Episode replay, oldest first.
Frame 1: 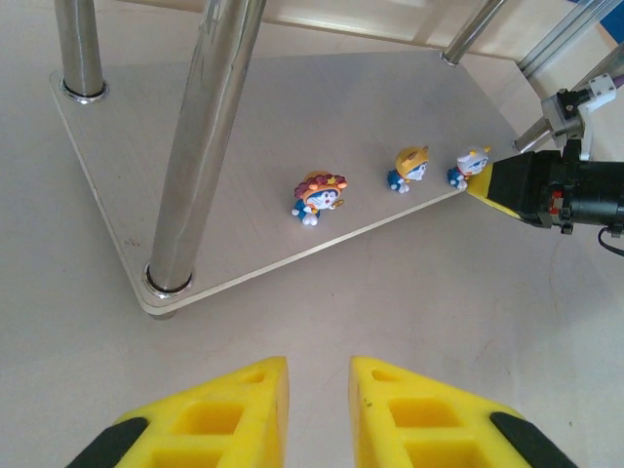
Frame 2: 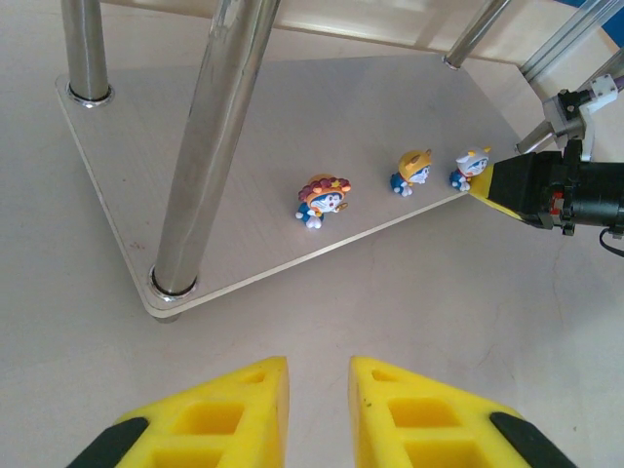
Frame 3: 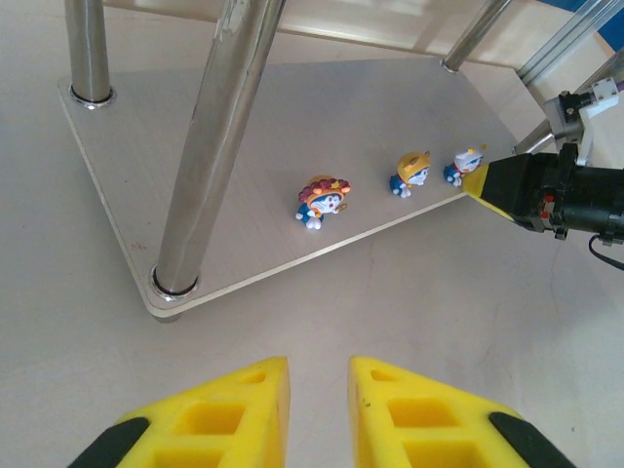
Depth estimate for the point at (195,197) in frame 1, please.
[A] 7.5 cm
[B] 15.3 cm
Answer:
B
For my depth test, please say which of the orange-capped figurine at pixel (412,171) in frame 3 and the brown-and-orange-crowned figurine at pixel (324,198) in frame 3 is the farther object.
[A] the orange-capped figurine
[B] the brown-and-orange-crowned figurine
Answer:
A
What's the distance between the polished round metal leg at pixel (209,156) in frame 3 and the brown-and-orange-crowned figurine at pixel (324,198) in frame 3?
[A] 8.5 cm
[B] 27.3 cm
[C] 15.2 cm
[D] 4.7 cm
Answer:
C
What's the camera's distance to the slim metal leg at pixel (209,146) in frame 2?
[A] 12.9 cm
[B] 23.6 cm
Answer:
A
